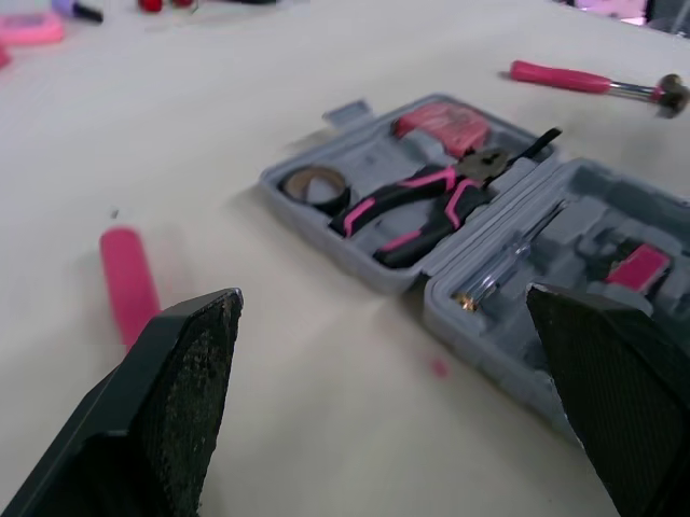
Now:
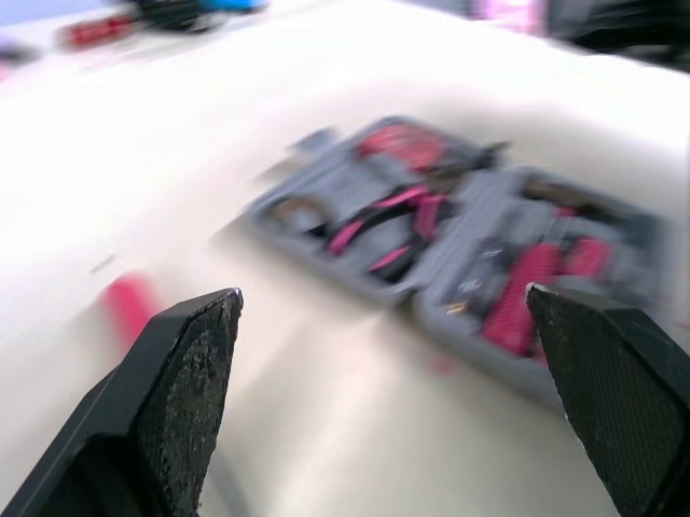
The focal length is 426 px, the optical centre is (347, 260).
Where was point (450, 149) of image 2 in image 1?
[494, 133]
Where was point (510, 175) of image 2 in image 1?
[561, 167]
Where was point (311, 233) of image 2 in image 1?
[325, 206]
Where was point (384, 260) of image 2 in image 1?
[396, 242]
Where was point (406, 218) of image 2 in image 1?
[432, 202]
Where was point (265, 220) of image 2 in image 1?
[280, 189]
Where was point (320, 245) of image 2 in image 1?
[333, 220]
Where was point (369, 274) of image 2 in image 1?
[379, 256]
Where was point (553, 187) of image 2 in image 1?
[610, 185]
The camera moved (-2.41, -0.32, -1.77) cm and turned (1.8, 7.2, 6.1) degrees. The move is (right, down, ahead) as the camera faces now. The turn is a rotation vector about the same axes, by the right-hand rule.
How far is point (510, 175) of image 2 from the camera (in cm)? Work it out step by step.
Same point in image 1: (561, 167)
Lens distortion: small
Corrected for the turn = (561, 167) rotated by (-1.8, -7.2, -6.1) degrees = (487, 167)
Shift in x = 487 - 510 = -23 px
Pixels from centre = 487 - 347 = 140 px
Depth = (focal length × move right - pixels from centre × move ahead) / shift = (426 × (-2.41) - 140 × (-1.77)) / (-23) = (-1026.66 - (-247.8)) / (-23) = -778.86 / (-23) = 33.9 cm
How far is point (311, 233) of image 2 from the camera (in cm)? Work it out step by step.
Same point in image 1: (325, 206)
Lens distortion: small
Corrected for the turn = (325, 206) rotated by (-1.8, -7.2, -6.1) degrees = (266, 224)
Shift in x = 266 - 311 = -45 px
Pixels from centre = 266 - 347 = -81 px
Depth = (focal length × move right - pixels from centre × move ahead) / shift = (426 × (-2.41) - (-81) × (-1.77)) / (-45) = (-1026.66 - 143.37) / (-45) = -1170.03 / (-45) = 26.0 cm
